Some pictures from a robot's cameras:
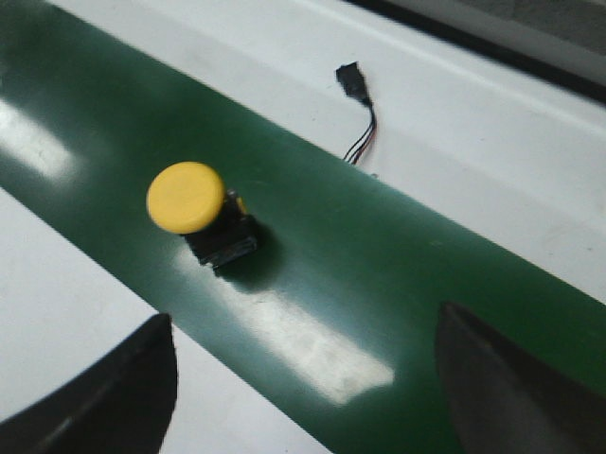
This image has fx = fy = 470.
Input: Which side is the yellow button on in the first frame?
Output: left
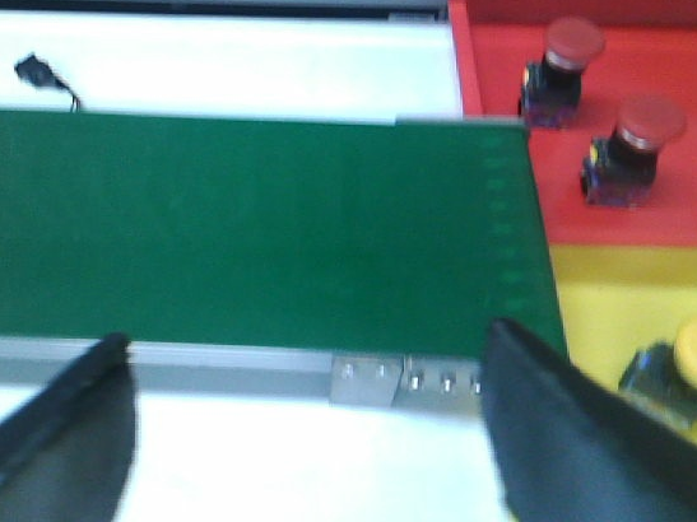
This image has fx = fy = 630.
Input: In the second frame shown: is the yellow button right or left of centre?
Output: right
